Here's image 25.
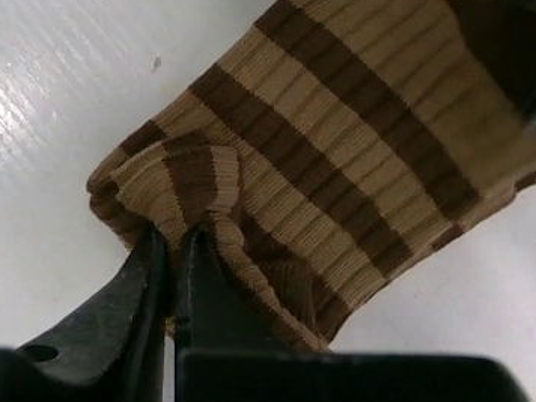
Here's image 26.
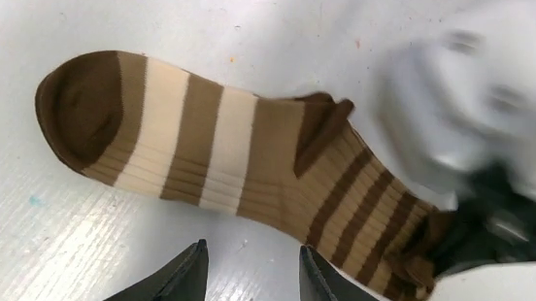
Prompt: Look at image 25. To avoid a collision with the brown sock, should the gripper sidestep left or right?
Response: Left.

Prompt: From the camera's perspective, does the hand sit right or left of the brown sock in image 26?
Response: Right.

